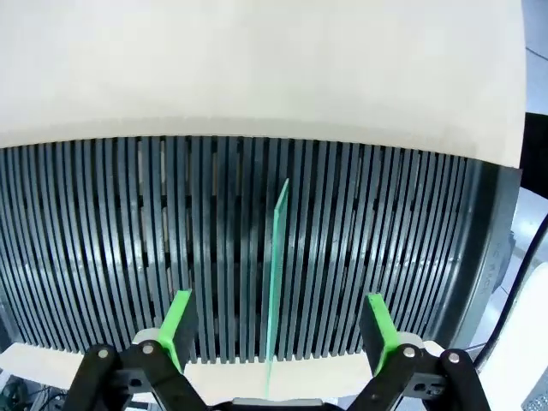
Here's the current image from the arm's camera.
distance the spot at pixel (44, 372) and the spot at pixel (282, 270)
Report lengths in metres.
around 0.296 m
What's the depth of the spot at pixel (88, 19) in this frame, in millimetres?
around 159 mm
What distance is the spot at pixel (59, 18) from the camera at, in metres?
around 0.153 m
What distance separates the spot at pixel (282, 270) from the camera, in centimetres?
around 21.6 cm
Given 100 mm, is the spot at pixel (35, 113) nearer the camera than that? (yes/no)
no
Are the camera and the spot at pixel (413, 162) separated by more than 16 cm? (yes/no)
yes
